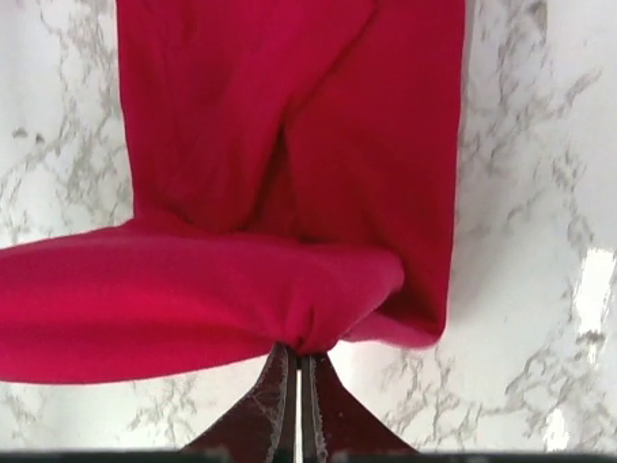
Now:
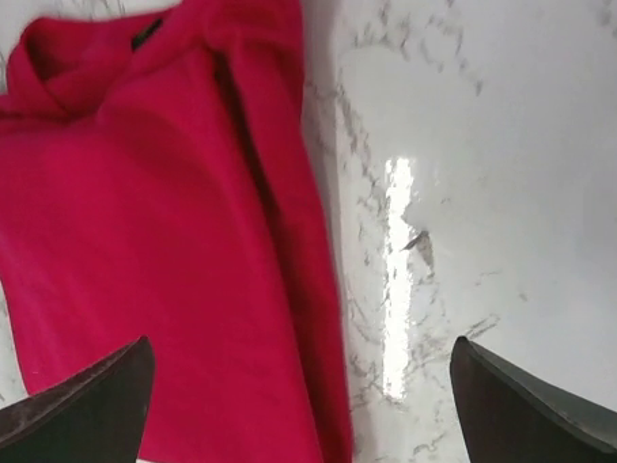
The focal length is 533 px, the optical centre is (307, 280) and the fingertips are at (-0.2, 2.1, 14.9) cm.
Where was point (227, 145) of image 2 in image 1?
out of view
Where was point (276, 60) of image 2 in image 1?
out of view
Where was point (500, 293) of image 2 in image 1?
[604, 51]
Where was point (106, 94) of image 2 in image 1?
out of view
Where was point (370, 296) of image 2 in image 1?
[483, 68]
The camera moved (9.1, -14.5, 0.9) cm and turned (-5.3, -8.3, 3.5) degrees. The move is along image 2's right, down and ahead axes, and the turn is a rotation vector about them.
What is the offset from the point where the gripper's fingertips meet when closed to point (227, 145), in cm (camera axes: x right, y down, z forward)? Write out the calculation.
Match in image 1: out of view, so can't triangulate
Depth by eye ≈ 21.1 cm
Right of the camera = (x − centre x) × depth / focal length = (227 − 307) × 21.1 / 533 = -3.2 cm
Down from the camera = (y − centre y) × depth / focal length = (145 − 280) × 21.1 / 533 = -5.3 cm
From the fingertips = (right, down, depth) − fingertips = (-3.2, -5.3, 21.1) − (-0.2, 2.1, 14.9) = (-3.0, -7.4, 6.2) cm
Between the fingers? no
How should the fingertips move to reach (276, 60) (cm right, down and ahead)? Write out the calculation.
Match in image 1: out of view, so can't triangulate
Depth by eye ≈ 19.7 cm
Right of the camera = (x − centre x) × depth / focal length = (276 − 307) × 19.7 / 533 = -1.1 cm
Down from the camera = (y − centre y) × depth / focal length = (60 − 280) × 19.7 / 533 = -8.1 cm
From the fingertips = (right, down, depth) − fingertips = (-1.1, -8.1, 19.7) − (-0.2, 2.1, 14.9) = (-0.9, -10.2, 4.8) cm
Between the fingers? no
